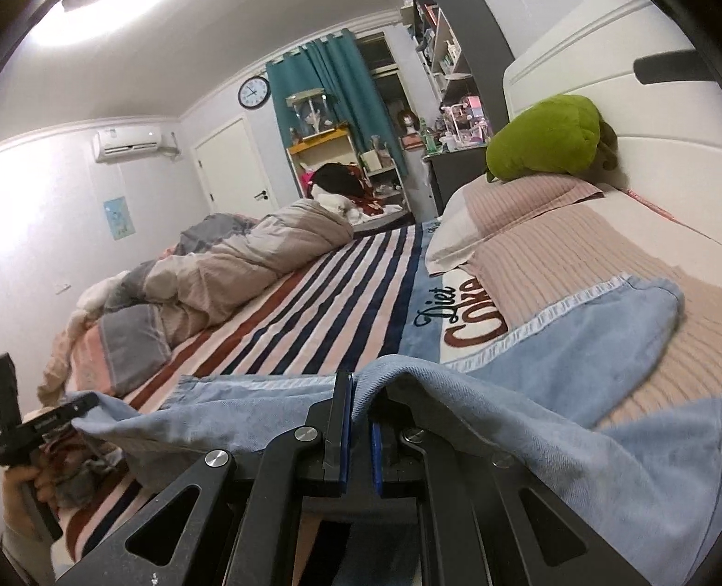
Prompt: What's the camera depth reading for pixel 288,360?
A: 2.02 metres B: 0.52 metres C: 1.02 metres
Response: B

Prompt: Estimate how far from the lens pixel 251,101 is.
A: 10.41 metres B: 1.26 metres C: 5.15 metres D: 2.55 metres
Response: D

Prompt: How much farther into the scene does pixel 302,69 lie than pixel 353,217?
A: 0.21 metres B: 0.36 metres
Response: B

